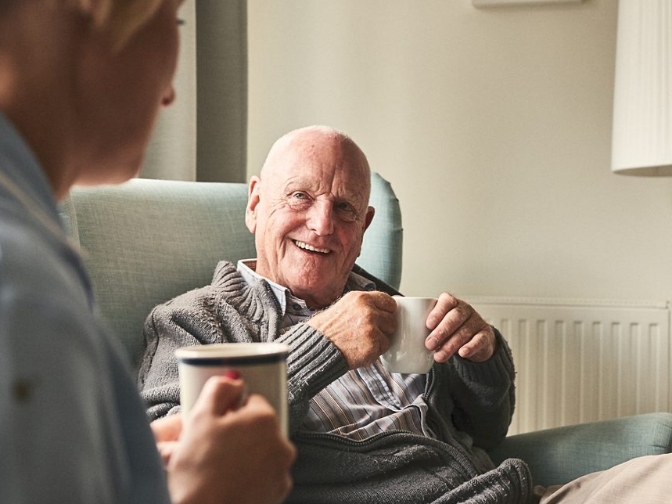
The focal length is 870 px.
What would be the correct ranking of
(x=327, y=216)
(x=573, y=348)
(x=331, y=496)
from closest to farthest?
1. (x=331, y=496)
2. (x=327, y=216)
3. (x=573, y=348)

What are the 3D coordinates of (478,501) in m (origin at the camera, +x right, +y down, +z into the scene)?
(0.22, 0.39, 1.35)

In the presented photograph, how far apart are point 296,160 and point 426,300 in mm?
446

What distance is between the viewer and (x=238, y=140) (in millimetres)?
2372

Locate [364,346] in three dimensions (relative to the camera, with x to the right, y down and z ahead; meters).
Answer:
(0.04, 0.14, 1.27)

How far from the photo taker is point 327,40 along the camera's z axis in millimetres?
2559

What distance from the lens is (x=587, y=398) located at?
7.63 feet

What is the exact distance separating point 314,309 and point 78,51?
115 cm

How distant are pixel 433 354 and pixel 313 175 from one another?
445 millimetres

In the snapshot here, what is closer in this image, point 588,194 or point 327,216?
point 327,216

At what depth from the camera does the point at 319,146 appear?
5.31 ft

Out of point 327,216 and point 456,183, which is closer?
point 327,216

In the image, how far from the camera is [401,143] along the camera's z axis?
2515 millimetres

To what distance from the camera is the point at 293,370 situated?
1253 mm

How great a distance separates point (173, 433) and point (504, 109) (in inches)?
76.7

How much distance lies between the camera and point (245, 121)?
2403 millimetres

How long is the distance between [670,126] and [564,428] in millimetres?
732

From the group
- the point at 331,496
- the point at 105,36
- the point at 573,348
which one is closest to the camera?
the point at 105,36

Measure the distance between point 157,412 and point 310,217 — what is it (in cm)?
51

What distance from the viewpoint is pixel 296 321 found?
1.56 m

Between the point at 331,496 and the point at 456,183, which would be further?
the point at 456,183

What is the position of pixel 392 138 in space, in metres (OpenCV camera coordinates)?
(0.16, -0.33, 2.52)

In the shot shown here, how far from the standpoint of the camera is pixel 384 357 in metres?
1.34
